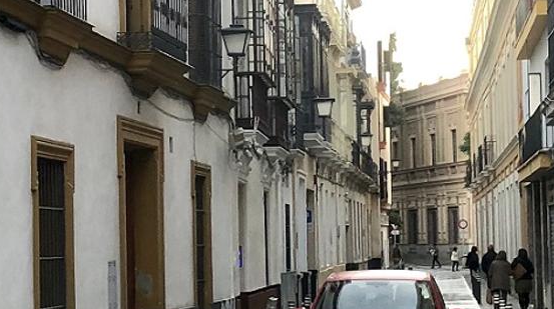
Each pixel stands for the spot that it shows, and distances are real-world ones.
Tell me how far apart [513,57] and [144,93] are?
2123cm

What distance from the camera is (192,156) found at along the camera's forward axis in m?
22.4

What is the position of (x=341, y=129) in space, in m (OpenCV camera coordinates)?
(2.17, -0.85, 49.92)

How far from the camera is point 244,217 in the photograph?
90.5 feet

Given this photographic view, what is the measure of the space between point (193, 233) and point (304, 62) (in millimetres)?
16220

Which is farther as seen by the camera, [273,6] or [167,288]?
[273,6]

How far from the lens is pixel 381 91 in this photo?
7351 cm

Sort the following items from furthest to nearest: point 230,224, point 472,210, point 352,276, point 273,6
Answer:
point 472,210
point 273,6
point 230,224
point 352,276

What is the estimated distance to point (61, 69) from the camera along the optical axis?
15.9 metres

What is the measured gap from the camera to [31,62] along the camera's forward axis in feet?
49.0

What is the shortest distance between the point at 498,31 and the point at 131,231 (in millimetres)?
25687

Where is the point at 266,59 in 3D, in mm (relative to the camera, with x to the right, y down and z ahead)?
(-200, -1902, 29473)

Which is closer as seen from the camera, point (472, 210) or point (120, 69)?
point (120, 69)

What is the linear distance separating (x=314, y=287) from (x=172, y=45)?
1995 centimetres

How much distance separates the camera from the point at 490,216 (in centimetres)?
5378

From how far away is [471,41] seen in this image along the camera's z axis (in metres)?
64.7

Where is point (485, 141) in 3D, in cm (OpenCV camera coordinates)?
(744, -46, 5266)

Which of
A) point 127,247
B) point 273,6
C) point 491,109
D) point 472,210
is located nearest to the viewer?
point 127,247

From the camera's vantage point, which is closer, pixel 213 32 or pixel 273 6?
pixel 213 32

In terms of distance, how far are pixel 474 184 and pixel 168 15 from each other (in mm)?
42940

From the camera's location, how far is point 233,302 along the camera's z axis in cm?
2529

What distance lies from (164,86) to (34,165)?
18.1 ft

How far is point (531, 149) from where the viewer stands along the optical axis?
32241 millimetres
